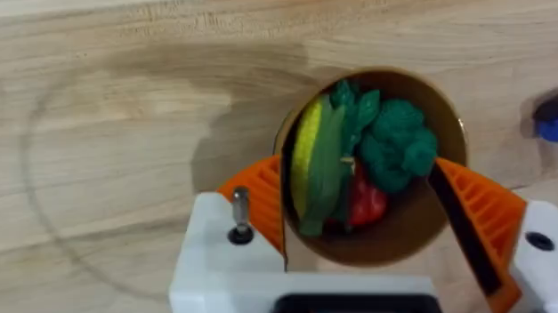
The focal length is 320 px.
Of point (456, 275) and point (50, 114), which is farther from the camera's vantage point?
point (456, 275)

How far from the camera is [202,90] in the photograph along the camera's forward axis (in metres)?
0.284

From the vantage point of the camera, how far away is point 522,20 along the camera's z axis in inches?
13.30

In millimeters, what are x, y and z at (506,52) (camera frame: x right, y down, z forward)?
(236, -108, 338)

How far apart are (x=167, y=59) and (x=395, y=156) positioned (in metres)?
0.201

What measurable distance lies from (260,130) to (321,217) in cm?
11.2

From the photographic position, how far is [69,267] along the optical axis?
277 mm

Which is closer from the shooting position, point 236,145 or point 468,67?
point 236,145

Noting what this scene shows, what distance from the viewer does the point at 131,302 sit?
0.290 m

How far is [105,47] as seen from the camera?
0.267 m

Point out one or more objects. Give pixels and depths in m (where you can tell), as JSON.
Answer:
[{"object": "orange bucket", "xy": [413, 232], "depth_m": 0.246}, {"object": "metal screw", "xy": [239, 214]}, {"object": "yellow-green vegetable", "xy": [313, 167], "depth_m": 0.204}]

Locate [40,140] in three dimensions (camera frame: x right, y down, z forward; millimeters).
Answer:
(-195, -13, 264)

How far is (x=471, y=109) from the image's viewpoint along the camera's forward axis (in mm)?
336

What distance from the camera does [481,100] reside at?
0.338 m

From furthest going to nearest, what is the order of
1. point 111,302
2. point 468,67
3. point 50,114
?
point 468,67 > point 111,302 > point 50,114

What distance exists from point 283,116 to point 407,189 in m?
0.126

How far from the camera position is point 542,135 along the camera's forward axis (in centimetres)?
33.9

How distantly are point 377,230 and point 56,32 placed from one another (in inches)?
11.96
